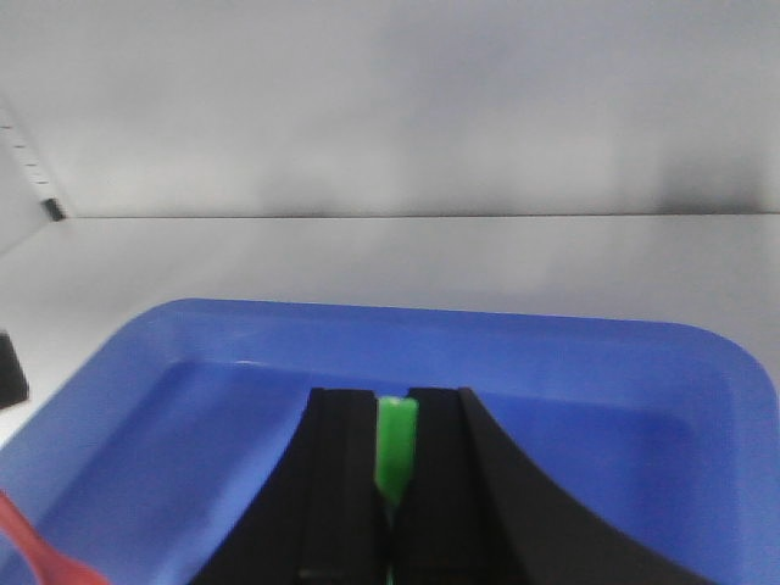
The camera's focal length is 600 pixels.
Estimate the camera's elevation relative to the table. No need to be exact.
The lens's height over the table is 22 cm.
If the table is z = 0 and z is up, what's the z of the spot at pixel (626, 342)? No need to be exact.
Measured up from the table, the spot at pixel (626, 342) is at 3 cm.
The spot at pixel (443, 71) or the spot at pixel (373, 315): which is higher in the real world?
The one that's higher is the spot at pixel (443, 71).
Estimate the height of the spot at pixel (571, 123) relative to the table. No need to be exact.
The spot at pixel (571, 123) is 6 cm above the table.
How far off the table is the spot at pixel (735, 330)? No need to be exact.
The spot at pixel (735, 330) is 0 cm above the table.
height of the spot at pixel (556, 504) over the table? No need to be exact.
The spot at pixel (556, 504) is 15 cm above the table.
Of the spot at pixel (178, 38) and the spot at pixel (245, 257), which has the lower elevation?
The one that's lower is the spot at pixel (245, 257).
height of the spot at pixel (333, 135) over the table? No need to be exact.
Measured up from the table, the spot at pixel (333, 135) is at 6 cm.
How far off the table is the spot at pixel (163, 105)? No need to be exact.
Relative to the table, the height of the spot at pixel (163, 105) is 10 cm.
